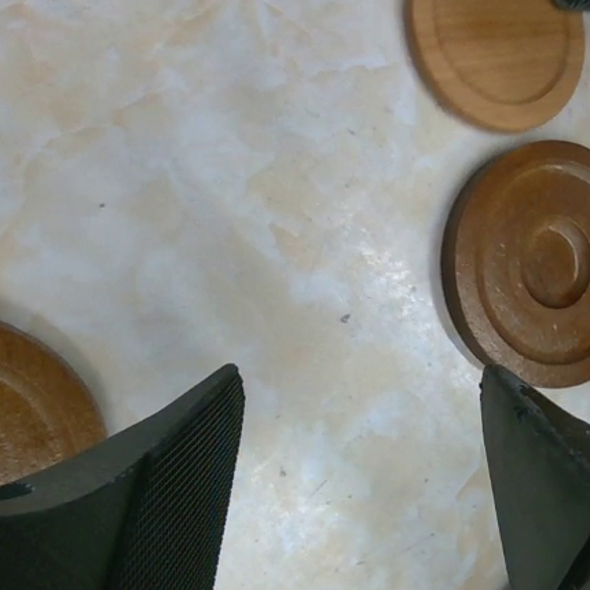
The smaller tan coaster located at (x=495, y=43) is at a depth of 25 cm.
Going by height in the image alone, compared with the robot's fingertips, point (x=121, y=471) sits lower.
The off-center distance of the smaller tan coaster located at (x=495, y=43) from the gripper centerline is 6 cm to the right.
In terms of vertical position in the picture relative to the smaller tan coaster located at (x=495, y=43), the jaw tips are further down.
